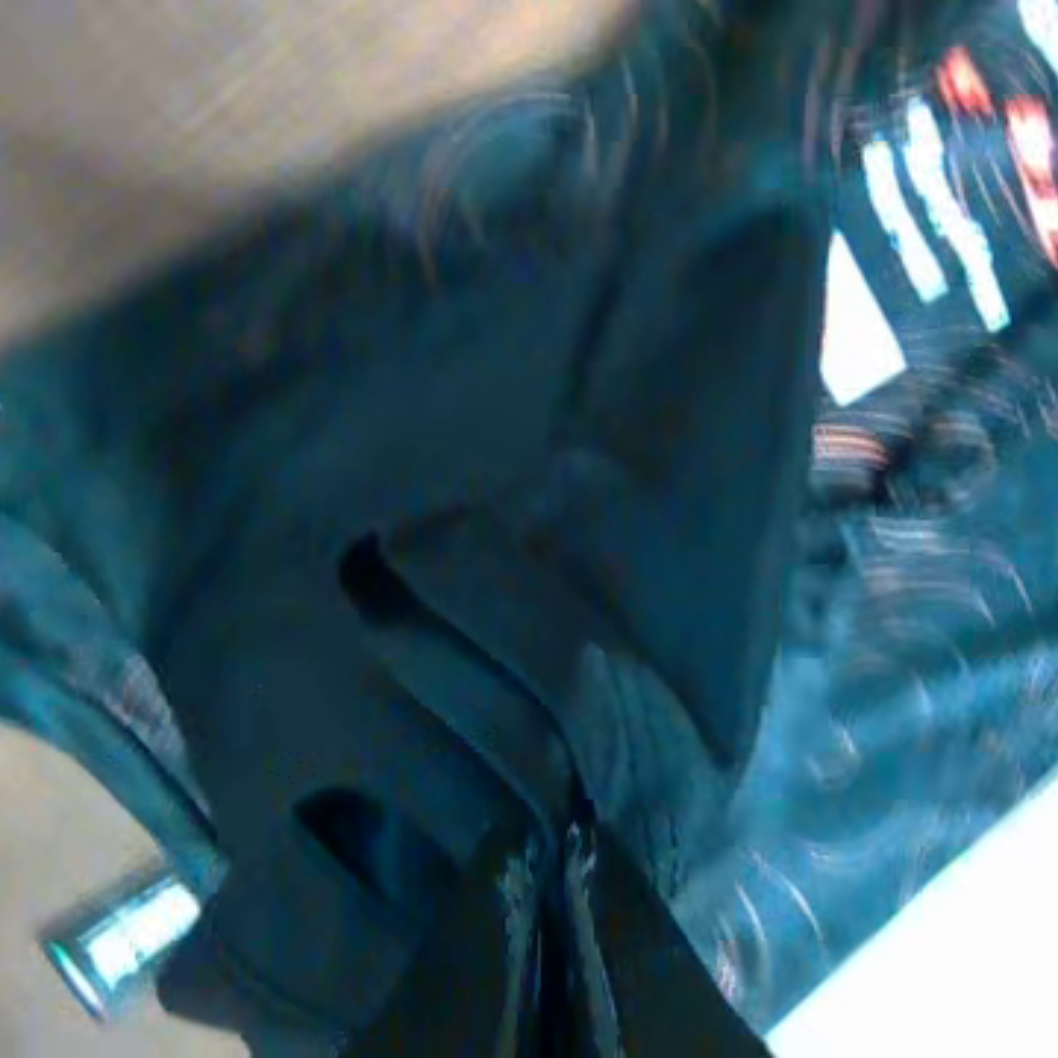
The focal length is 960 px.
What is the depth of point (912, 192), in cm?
27.7
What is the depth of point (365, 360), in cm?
26.1
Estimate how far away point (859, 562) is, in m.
0.29
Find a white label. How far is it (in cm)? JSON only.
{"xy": [862, 357], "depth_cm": 28.3}
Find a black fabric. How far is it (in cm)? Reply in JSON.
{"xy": [562, 539], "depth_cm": 26.1}
